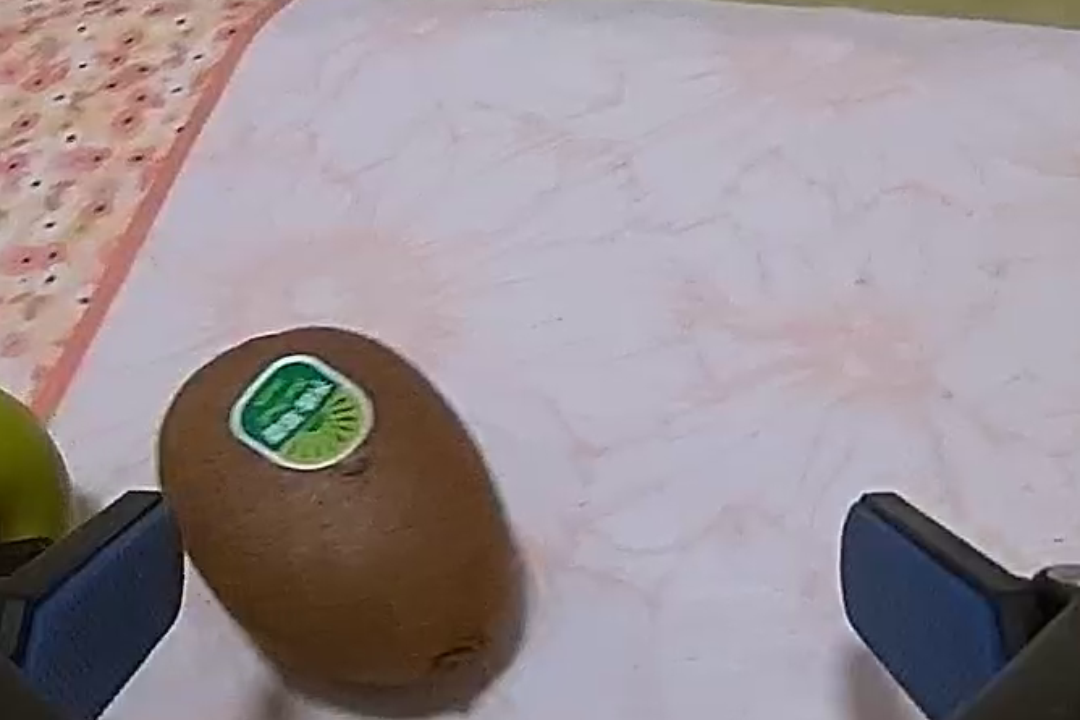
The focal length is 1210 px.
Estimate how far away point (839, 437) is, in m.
0.206
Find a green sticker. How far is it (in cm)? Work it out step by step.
Pixel: (301, 415)
Edge pixels: (273, 462), (335, 369)
Size in the image = √((335 − 273)² + (462 − 369)²) = 112 px
True size ≈ 1.8 cm
Depth = focal length × true size / size in the image = 1210 × 1.8 / 112 = 19.4 cm
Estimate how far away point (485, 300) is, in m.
0.240
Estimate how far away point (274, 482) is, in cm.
17.4
